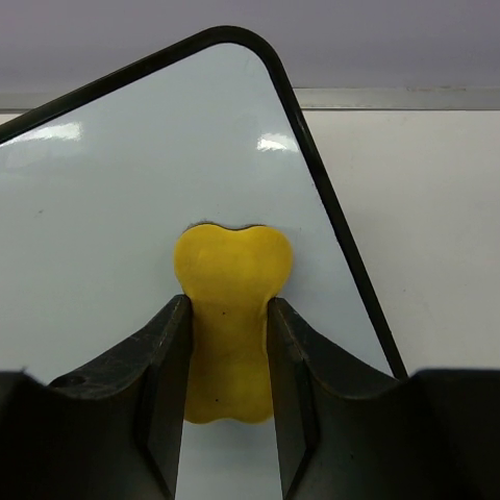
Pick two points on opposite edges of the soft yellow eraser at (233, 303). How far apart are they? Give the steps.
Actual size ≈ 6.6 cm
Edge pixels: (233, 229), (233, 418)
Size in pixels = 418 - 229 = 189 px
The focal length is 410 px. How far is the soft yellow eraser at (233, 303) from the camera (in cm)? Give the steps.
Distance = focal length × actual size / size in pixels = 410 × 6.6 / 189 = 14.3 cm
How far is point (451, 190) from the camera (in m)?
0.259
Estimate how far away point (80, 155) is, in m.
0.140
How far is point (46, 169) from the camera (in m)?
0.140
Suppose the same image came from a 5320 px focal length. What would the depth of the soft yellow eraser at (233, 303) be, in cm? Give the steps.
Distance = focal length × actual size / size in pixels = 5320 × 6.6 / 189 = 185.8 cm
